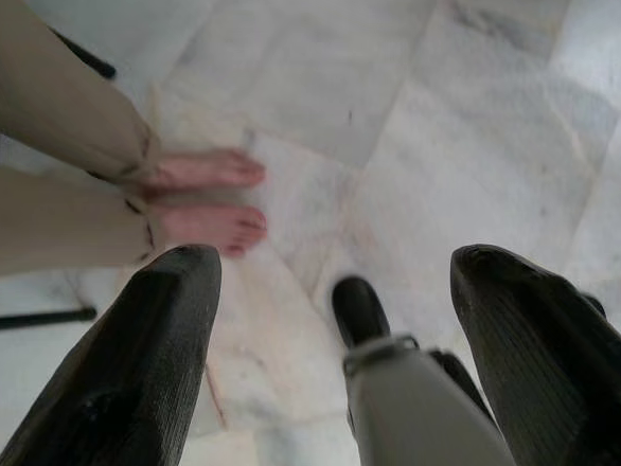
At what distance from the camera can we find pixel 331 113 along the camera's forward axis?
2.288 feet

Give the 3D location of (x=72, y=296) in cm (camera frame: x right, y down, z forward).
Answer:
(-39.7, 10.5, 71.7)

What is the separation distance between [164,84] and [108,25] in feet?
0.65

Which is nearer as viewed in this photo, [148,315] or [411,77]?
[148,315]

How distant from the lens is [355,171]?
684mm

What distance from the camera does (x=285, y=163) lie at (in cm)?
69.6

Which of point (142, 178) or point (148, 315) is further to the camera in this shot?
point (142, 178)

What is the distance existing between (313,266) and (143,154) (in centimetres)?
29.9

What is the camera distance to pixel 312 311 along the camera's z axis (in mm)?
671

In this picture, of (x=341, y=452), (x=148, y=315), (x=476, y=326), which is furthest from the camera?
(x=341, y=452)

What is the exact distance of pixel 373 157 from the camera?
683 mm

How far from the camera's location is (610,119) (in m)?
0.66

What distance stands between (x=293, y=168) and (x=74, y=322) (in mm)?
422

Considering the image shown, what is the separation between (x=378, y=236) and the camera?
67.0 centimetres

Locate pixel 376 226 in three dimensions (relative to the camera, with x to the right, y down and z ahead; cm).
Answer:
(10.3, -1.1, 67.2)

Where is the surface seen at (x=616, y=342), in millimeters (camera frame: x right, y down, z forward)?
(43, 15, 61)

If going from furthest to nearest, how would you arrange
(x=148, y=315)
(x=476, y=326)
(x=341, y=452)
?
(x=341, y=452) → (x=476, y=326) → (x=148, y=315)

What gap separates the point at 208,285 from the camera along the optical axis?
92 mm

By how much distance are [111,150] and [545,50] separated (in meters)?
0.66

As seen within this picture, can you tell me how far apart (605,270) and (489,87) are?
12.81 inches

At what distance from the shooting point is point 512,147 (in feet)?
2.19

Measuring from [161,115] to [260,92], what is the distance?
0.578 ft
